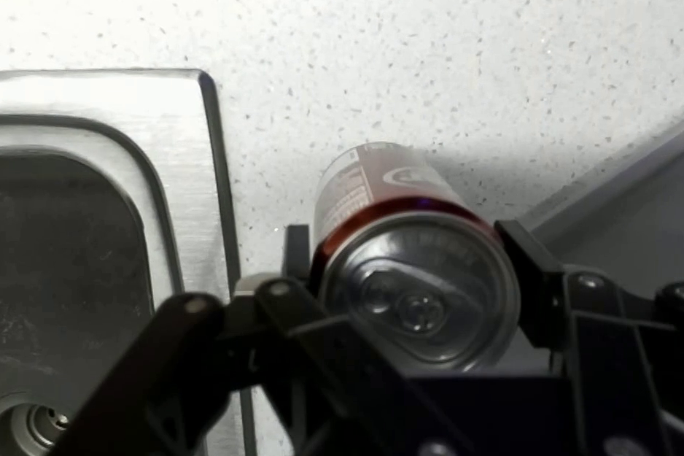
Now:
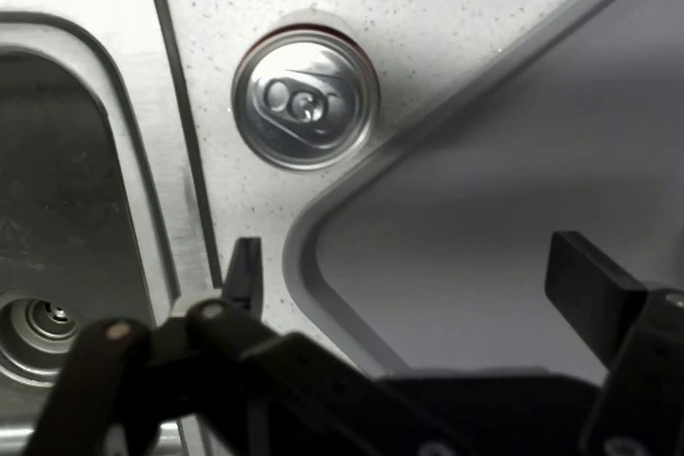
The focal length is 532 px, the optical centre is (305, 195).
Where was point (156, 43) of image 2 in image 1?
[203, 155]
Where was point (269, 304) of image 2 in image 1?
hidden
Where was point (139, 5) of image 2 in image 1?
[190, 115]
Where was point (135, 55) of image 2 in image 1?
[180, 166]
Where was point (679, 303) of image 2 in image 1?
on the gripper
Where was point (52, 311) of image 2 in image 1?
[56, 416]
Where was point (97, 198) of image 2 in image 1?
[118, 299]
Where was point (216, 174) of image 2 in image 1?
hidden
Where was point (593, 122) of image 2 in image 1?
out of view
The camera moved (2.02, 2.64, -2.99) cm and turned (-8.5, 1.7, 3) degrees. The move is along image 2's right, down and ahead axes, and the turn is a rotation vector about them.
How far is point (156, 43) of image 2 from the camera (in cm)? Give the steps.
Same point in image 1: (203, 155)
Lens distortion: small
Corrected for the turn = (203, 155) rotated by (8.5, -1.7, -3) degrees = (180, 80)
Shift in y = 80 - 43 = 37 px
Pixels from centre = 80 - 195 = -115 px
Depth = (focal length * move down - pixels from centre * move ahead) / shift = (532 * 2.64 - (-115) * (-2.99)) / 37 = (1404.48 - 343.85) / 37 = 1060.63 / 37 = 28.7 cm
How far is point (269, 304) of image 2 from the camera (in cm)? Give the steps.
Same point in image 1: hidden, so can't triangulate
Estimated depth ~ 35.4 cm
